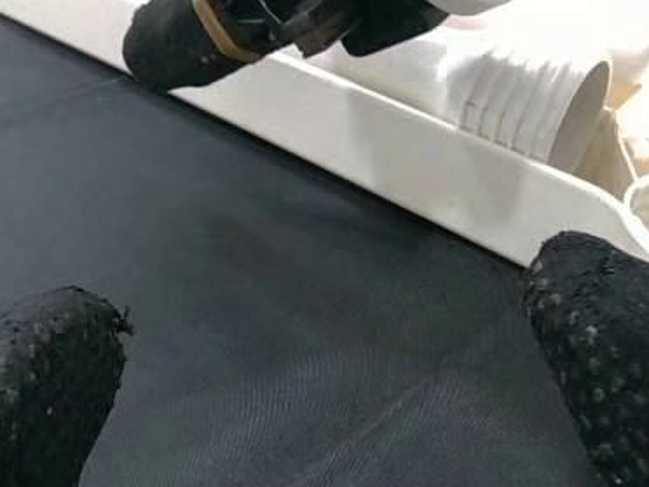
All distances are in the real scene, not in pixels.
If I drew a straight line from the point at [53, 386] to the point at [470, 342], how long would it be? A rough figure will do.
16 centimeters
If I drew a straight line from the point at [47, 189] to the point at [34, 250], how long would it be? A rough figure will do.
4 centimeters
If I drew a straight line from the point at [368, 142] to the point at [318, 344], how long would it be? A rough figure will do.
8 centimeters
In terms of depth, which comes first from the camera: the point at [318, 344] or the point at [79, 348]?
The point at [79, 348]
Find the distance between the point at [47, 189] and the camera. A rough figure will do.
27 centimeters
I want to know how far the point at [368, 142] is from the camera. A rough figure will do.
25 centimeters
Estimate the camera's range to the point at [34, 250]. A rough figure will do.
24 centimeters
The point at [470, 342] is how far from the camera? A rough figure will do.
22 centimeters
